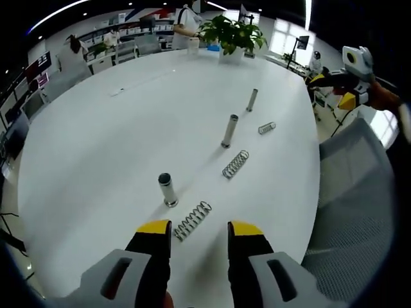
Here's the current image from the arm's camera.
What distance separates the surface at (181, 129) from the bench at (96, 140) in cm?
17.7 centimeters.
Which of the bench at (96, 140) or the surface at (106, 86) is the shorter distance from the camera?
The bench at (96, 140).
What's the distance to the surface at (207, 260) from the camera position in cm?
12.0 centimeters.
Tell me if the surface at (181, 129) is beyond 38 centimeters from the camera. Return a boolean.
False
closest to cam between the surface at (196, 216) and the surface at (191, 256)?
The surface at (191, 256).
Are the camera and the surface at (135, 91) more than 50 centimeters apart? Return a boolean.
False
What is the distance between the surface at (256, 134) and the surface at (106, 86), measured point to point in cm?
56.6 centimeters.
